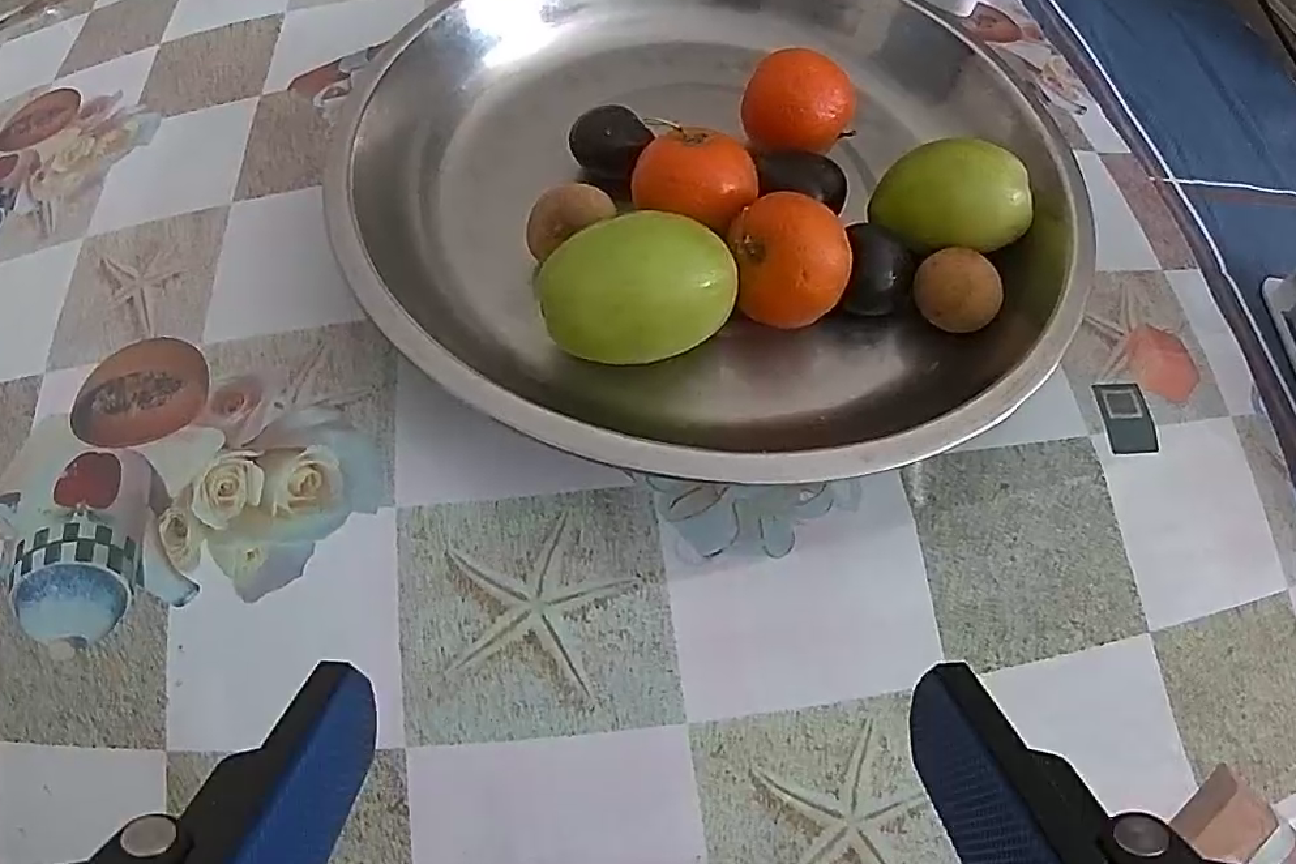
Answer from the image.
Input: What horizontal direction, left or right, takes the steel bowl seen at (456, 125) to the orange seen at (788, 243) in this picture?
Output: right
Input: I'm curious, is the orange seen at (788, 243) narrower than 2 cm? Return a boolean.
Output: false
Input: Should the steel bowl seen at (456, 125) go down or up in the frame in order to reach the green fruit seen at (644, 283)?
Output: down
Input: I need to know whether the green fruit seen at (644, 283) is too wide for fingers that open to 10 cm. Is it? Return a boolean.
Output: false
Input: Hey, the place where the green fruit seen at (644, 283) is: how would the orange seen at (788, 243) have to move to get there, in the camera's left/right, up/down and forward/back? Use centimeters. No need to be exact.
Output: 4 cm left; 1 cm down; 1 cm back
